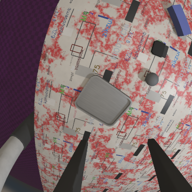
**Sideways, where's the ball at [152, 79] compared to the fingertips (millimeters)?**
right by 92

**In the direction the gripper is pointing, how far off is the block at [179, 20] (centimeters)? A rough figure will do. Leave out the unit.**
16

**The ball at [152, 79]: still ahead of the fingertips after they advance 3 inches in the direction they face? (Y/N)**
Y

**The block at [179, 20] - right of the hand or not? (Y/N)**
Y

